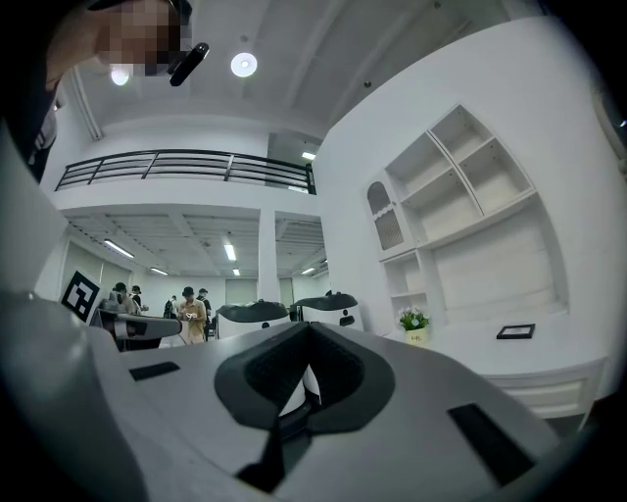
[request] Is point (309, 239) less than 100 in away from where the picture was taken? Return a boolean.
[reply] False
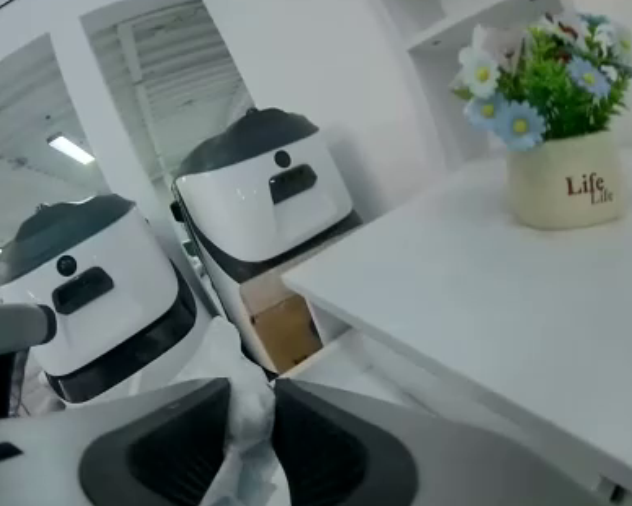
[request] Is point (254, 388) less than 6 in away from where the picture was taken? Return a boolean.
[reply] True
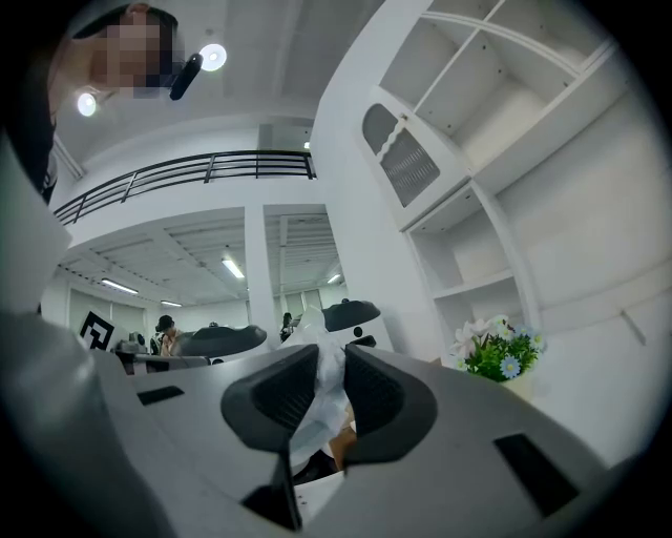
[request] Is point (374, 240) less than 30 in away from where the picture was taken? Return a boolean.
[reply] False
